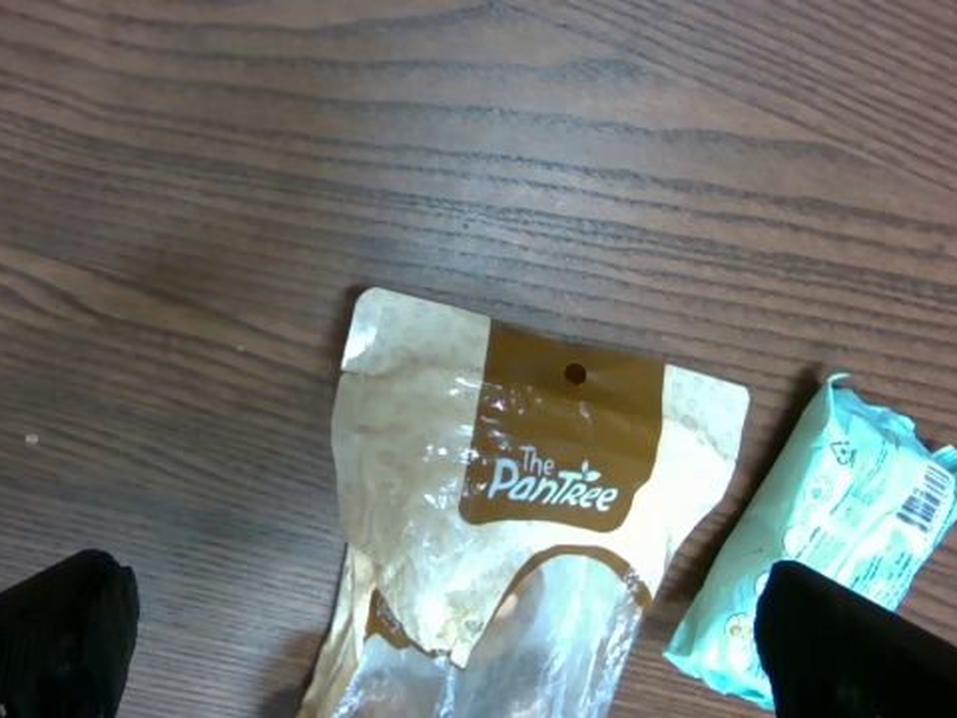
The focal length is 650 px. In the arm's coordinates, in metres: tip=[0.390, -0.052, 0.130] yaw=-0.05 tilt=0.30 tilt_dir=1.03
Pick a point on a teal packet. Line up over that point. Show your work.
Teal packet: at (862, 499)
Where the gripper would land: (387, 404)
Gap right in the picture: about 0.174 m
Gap up in the picture: about -0.040 m
Picture right, in the arm's axes = (cos(yaw), sin(yaw)) = (cos(-0.05), sin(-0.05)) = (0.999, -0.050)
Picture up, in the arm's axes = (-sin(yaw), cos(yaw)) = (0.050, 0.999)
Move = gap right * picture right + gap up * picture up = 0.174 * (0.999, -0.050) + (-0.040) * (0.050, 0.999) = (0.172, -0.049) m
New position = tip + move = (0.390, -0.052) + (0.172, -0.049) = (0.562, -0.101) m
Distance to move = sqrt(0.172^2 + (-0.049)^2) = 0.179 m
Lined up to begin with (within 0.02 m)? 0.179 >= 0.02, so no
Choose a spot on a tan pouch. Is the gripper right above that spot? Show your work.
Tan pouch: at (533, 449)
Where the gripper would land: (387, 404)
Gap right in the picture: about 0.047 m
Gap up in the picture: about -0.015 m
Picture right, in the arm's axes = (cos(yaw), sin(yaw)) = (cos(-0.05), sin(-0.05)) = (0.999, -0.050)
Picture up, in the arm's axes = (-sin(yaw), cos(yaw)) = (0.050, 0.999)
Move = gap right * picture right + gap up * picture up = 0.047 * (0.999, -0.050) + (-0.015) * (0.050, 0.999) = (0.046, -0.017) m
New position = tip + move = (0.390, -0.052) + (0.046, -0.017) = (0.436, -0.069) m
Distance to move = sqrt(0.046^2 + (-0.017)^2) = 0.049 m
Lined up (within 0.02 m)? 0.049 >= 0.02, so no
